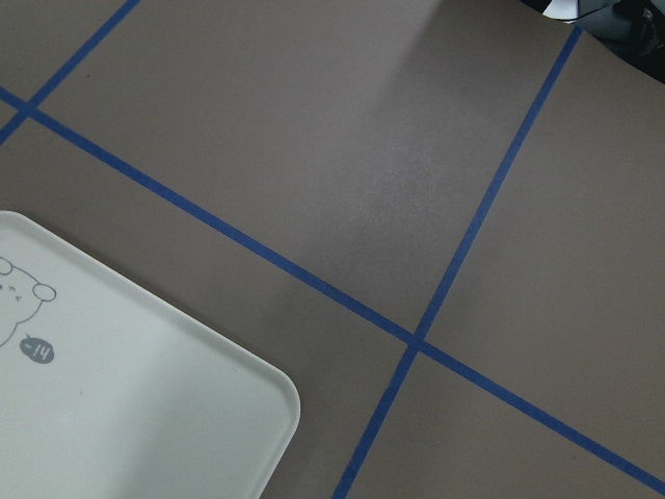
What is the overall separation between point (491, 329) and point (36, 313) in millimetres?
378

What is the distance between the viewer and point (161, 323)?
0.39 m

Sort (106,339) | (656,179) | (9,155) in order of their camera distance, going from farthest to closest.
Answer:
(656,179) > (9,155) > (106,339)

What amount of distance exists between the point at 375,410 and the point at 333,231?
157mm

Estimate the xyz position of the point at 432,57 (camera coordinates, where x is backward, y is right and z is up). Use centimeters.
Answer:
(-50.2, 10.5, 19.9)

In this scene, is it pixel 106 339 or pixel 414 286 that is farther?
pixel 414 286

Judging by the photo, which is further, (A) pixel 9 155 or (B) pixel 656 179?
(B) pixel 656 179

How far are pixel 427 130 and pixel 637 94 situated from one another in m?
0.25

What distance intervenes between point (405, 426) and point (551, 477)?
0.13 metres

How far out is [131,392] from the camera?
1.212ft

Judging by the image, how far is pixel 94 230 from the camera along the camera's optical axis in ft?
1.32

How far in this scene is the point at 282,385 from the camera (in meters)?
0.39

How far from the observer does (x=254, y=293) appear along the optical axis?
40.7 cm

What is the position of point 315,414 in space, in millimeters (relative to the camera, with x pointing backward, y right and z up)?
(-386, -14, -134)

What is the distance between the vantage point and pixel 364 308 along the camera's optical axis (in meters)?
0.42

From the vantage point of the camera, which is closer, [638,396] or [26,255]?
[26,255]

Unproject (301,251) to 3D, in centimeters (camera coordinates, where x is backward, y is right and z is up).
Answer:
(-42.4, -2.7, -0.3)

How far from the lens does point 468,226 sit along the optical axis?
1.486 ft

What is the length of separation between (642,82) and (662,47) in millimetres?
44

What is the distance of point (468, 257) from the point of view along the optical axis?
44.3cm

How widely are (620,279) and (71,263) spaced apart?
49.5 centimetres

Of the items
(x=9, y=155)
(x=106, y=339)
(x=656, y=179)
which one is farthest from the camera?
(x=656, y=179)

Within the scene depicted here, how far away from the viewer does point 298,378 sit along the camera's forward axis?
0.39 m
